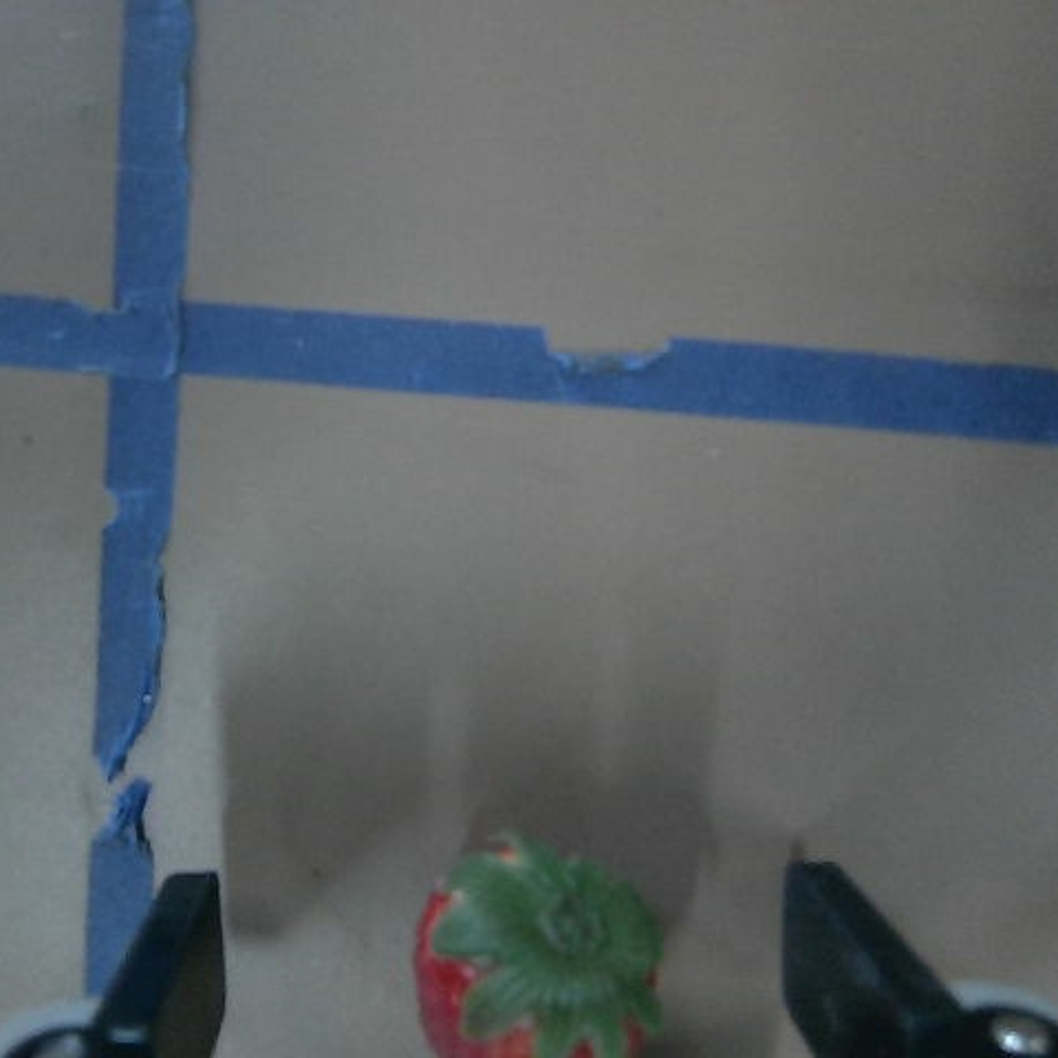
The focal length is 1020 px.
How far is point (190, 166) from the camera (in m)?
0.14
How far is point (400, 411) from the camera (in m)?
0.14
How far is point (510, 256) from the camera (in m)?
0.14
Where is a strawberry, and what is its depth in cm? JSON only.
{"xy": [536, 946], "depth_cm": 12.4}
